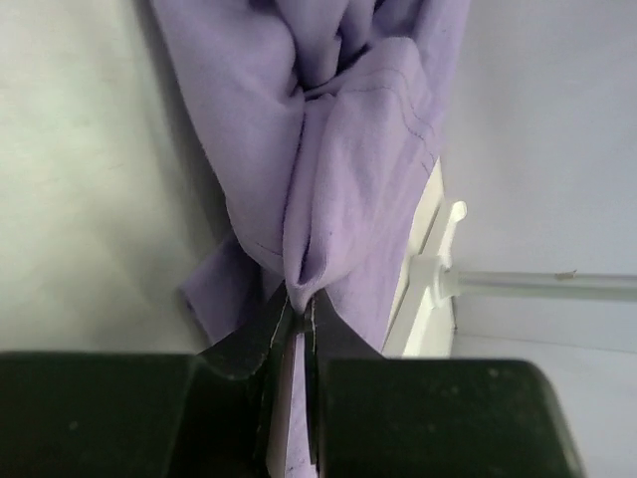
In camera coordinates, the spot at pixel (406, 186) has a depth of 16.2 centimeters.
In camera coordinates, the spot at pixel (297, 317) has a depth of 10.9 centimeters.
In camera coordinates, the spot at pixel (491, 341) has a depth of 71.6 centimeters.
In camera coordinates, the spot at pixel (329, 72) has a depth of 16.0 centimeters.
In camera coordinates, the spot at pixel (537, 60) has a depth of 44.0 centimeters.
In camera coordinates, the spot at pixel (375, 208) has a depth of 13.8 centimeters.
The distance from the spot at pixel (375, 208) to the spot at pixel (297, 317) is 5.1 centimeters.
